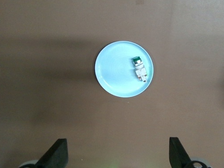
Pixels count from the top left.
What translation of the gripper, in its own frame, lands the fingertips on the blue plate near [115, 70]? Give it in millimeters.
Left: 37mm, up: 47mm and forward: 397mm
